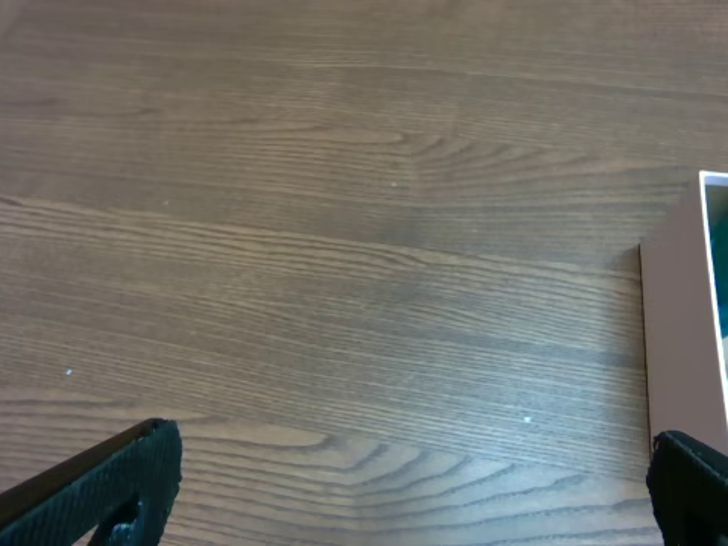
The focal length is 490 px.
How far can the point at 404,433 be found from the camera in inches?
14.00

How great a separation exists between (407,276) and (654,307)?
7.56 inches

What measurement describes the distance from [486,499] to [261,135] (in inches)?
14.89

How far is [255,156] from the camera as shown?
480mm

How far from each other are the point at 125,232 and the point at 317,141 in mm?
191

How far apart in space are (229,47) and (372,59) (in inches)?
6.22

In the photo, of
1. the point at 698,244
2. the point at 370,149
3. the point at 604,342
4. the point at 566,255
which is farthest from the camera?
the point at 370,149

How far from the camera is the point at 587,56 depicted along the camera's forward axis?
0.49 meters

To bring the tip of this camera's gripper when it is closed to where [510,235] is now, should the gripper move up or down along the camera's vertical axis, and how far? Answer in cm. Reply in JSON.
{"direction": "up", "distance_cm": 6.6}

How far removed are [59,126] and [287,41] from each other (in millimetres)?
246

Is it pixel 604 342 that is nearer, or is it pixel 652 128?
pixel 604 342

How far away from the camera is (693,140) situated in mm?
435

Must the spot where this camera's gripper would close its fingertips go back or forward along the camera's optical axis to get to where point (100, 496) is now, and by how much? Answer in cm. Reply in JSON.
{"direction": "back", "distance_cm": 1.8}

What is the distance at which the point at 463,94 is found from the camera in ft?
1.60

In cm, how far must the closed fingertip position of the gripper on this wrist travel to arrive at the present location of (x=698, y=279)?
27.9

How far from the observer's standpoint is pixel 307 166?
46.9 cm

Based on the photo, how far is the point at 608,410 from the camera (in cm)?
34.4

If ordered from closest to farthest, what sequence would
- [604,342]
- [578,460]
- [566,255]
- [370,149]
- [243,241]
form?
[578,460], [604,342], [566,255], [243,241], [370,149]

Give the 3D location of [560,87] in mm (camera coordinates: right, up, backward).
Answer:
(199, 188, -479)

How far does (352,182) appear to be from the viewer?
45.6 centimetres

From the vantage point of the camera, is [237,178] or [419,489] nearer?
[419,489]

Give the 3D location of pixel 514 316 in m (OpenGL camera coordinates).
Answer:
(0.121, -0.034, -0.383)

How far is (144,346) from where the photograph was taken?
408 mm

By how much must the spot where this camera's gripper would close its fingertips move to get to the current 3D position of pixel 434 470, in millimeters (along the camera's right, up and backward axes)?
(42, -105, -248)

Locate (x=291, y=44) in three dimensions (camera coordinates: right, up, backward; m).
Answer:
(-0.077, 0.248, -0.544)

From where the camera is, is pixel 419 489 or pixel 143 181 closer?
pixel 419 489

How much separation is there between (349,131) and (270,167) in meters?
0.08
